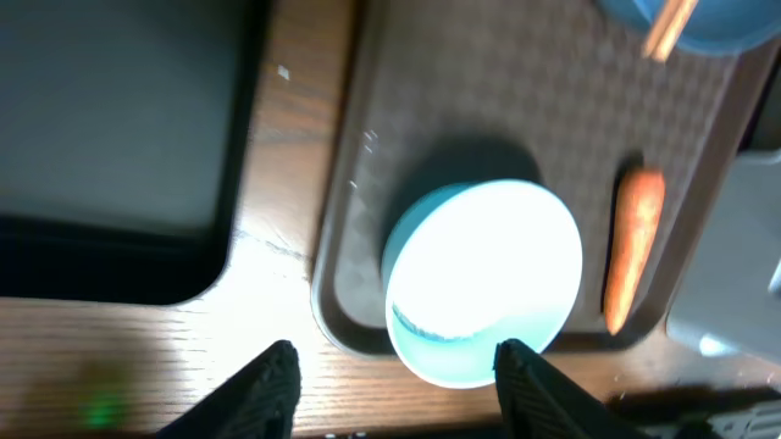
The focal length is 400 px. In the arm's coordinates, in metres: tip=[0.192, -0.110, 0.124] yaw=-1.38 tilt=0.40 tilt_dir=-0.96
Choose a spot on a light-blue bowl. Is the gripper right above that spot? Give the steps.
Light-blue bowl: pixel (730, 24)
Spot straight below the gripper: (302, 214)
Gap right in the image ≈ 0.249 m
Gap up in the image ≈ 0.105 m
Image right, in the arm's axes = (cos(yaw), sin(yaw)) = (cos(-1.38), sin(-1.38)) = (0.190, -0.982)
Image up, in the arm's axes = (-sin(yaw), cos(yaw)) = (0.982, 0.190)
Move = gap right · image right + gap up · image up = 0.249 · (0.190, -0.982) + 0.105 · (0.982, 0.190) = (0.150, -0.225) m
Goal = tip + move = (0.192, -0.110) + (0.150, -0.225) = (0.342, -0.335) m
Length of the move = √(0.150² + (-0.225)²) = 0.270 m
Lined up (within 0.02 m)? 0.270 ≥ 0.02, so no
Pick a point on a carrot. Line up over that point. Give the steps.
Carrot: pixel (641, 189)
Spot straight below the gripper: (302, 214)
Gap right in the image ≈ 0.221 m
Gap up in the image ≈ 0.004 m
Image right, in the arm's axes = (cos(yaw), sin(yaw)) = (cos(-1.38), sin(-1.38)) = (0.190, -0.982)
Image up, in the arm's axes = (-sin(yaw), cos(yaw)) = (0.982, 0.190)
Move = gap right · image right + gap up · image up = 0.221 · (0.190, -0.982) + 0.004 · (0.982, 0.190) = (0.046, -0.216) m
Goal = tip + move = (0.192, -0.110) + (0.046, -0.216) = (0.238, -0.326) m
Length of the move = √(0.046² + (-0.216)²) = 0.221 m
Lined up before moving (within 0.02 m)? 0.221 ≥ 0.02, so no
